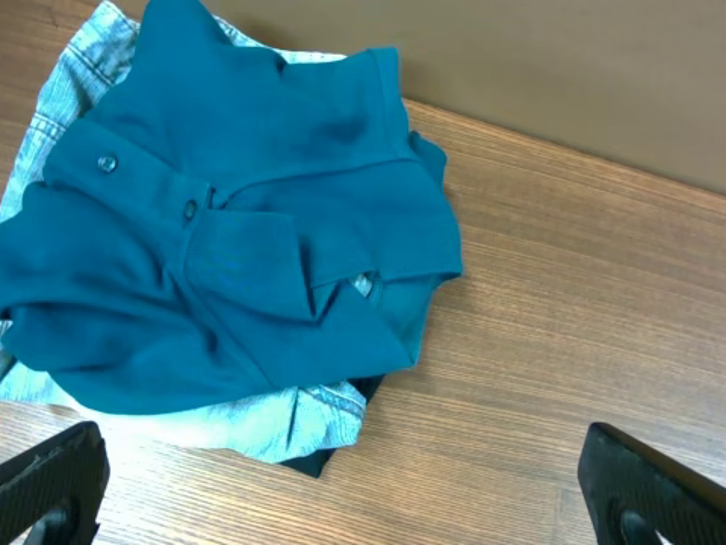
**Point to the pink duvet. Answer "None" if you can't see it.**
None

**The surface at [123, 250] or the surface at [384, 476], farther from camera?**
The surface at [384, 476].

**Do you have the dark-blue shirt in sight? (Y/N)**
Y.

